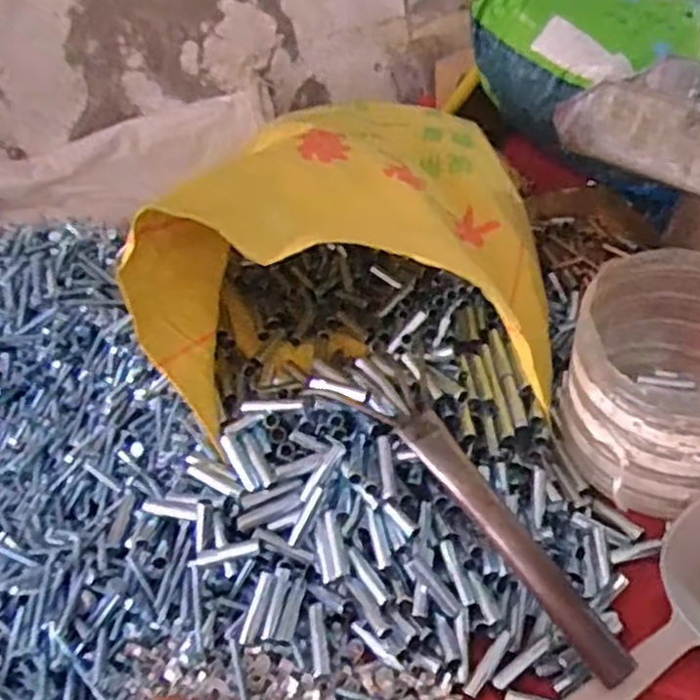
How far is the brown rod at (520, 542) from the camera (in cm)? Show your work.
Endpoints: (410, 416), (624, 680)
Actual span ≈ 22.6 cm
Apparent span = √((624 − 410)² + (680 − 416)²) = 340 px
Focal length ≈ 740 px
Distance from the camera = focal length × actual span ÷ apparent span = 740 × 22.6 ÷ 340 = 49.2 cm
